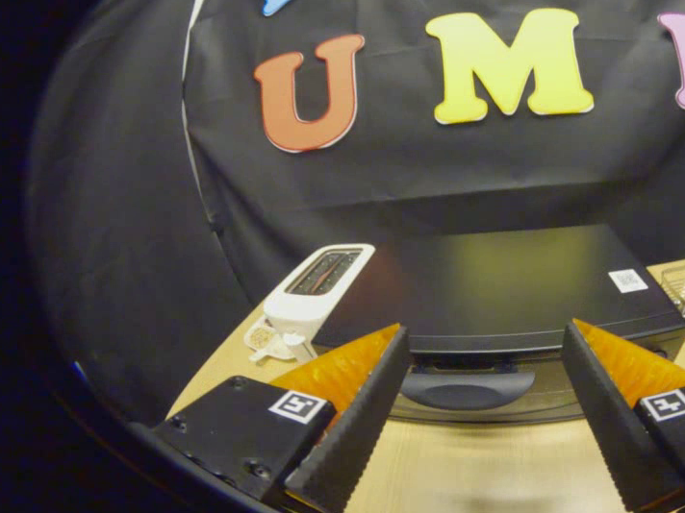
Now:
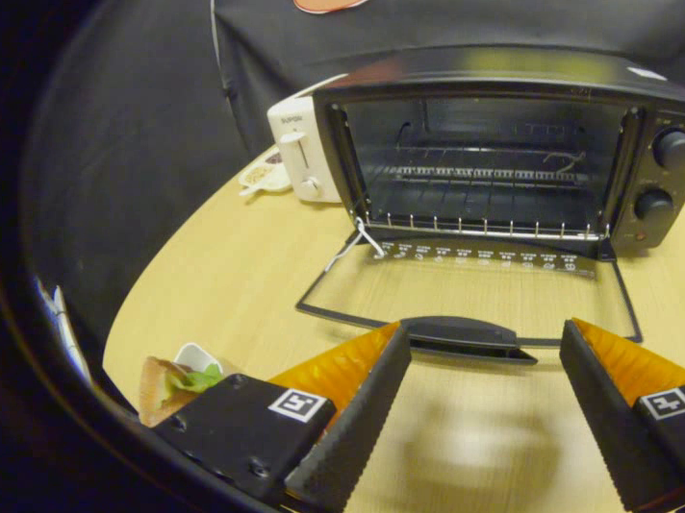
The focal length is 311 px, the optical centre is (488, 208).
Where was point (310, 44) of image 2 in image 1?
[288, 188]
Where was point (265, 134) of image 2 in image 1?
[259, 279]
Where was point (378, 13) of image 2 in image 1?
[351, 156]
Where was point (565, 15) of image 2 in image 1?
[542, 147]
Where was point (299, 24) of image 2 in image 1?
[274, 162]
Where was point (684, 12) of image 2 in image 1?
[662, 116]
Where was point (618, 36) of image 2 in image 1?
[598, 164]
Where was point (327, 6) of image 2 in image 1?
[299, 144]
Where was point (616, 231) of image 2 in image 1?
hidden
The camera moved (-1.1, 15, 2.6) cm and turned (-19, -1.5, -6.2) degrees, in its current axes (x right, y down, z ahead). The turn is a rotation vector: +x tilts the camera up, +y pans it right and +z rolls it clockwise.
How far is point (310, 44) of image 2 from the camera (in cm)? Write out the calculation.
In image 1: (288, 188)
Lens distortion: too large to triangulate
Estimated depth ≈ 56.5 cm
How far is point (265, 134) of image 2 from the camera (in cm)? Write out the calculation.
In image 1: (259, 279)
Lens distortion: too large to triangulate
Estimated depth ≈ 70.7 cm
